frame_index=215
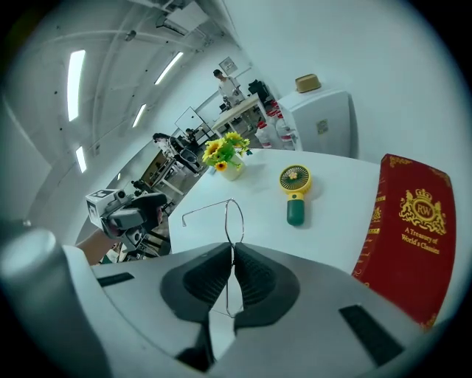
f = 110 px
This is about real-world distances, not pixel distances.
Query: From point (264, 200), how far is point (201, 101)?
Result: 5.3 meters
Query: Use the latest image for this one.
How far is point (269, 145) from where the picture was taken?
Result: 1.6 meters
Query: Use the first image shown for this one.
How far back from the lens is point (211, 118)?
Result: 4.4 meters
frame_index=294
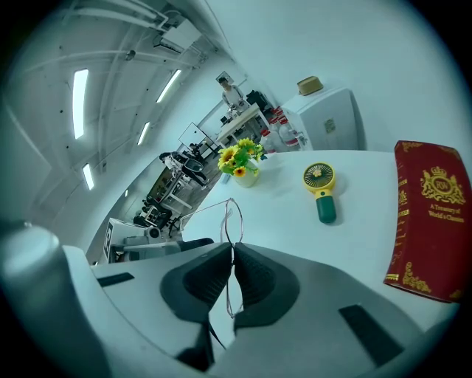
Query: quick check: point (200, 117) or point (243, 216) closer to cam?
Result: point (243, 216)
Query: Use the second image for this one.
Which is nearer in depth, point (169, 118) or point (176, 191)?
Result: point (169, 118)
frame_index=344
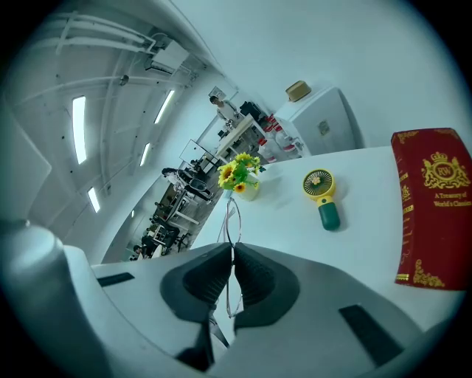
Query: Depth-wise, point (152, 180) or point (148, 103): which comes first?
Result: point (148, 103)
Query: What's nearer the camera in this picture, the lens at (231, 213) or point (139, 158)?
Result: the lens at (231, 213)
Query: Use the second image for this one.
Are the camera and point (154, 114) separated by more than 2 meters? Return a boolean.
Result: true
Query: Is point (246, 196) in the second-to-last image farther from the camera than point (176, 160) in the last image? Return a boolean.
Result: false
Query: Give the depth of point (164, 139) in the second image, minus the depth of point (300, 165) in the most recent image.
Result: 4.6 meters
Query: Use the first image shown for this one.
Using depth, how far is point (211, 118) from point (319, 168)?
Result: 5.3 meters
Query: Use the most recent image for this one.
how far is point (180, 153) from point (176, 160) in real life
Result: 0.5 meters
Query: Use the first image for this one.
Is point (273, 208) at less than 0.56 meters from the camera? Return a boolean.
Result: true
